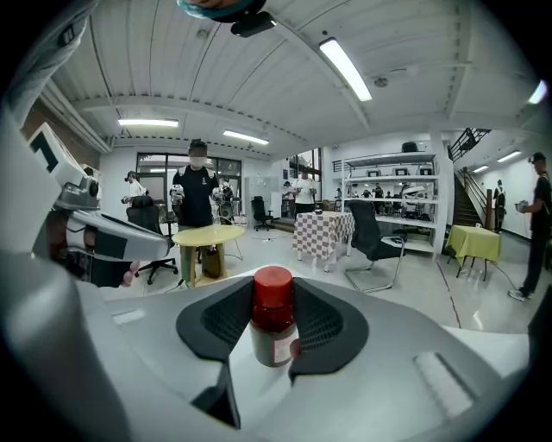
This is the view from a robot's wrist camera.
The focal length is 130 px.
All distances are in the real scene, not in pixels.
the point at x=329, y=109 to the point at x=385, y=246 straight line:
2.737 m
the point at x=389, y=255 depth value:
1.062 m
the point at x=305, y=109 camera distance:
2.226 m
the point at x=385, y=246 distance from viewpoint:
1.098 m
